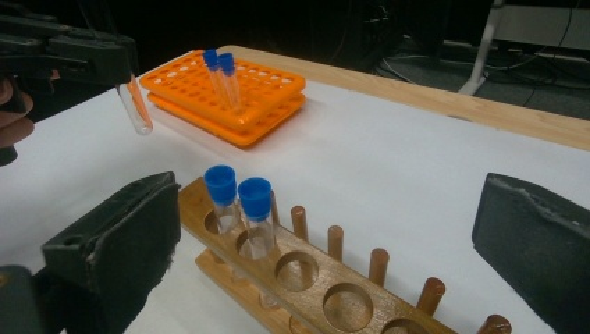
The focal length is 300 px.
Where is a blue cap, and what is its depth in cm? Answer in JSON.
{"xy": [220, 174], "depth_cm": 16.0}
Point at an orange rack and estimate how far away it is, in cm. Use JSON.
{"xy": [178, 85], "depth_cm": 43.3}
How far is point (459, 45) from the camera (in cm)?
197.6
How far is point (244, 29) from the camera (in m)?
1.64
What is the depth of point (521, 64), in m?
1.65
